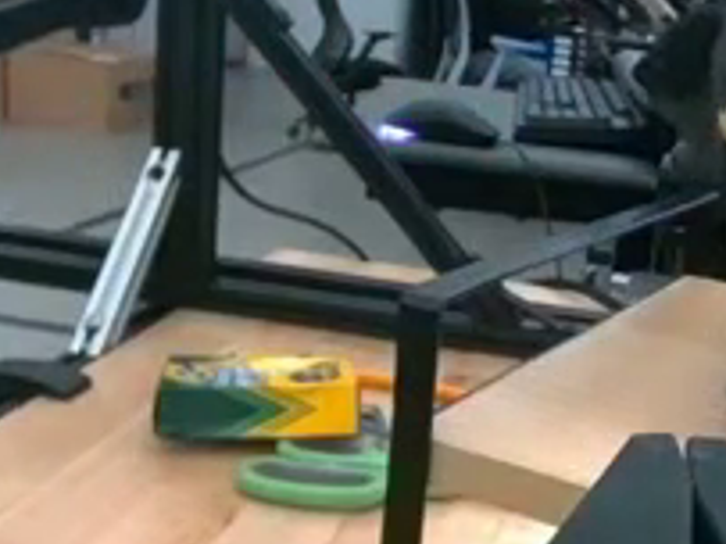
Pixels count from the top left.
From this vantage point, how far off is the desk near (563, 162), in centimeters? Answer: 118.1 cm
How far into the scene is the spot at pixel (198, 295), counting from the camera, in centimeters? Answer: 84.7 cm
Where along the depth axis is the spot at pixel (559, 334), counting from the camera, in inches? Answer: 30.9 in
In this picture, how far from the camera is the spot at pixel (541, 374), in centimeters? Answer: 31.8 cm
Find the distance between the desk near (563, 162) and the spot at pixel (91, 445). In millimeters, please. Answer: 687 mm
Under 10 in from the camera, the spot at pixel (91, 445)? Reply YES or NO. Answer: NO
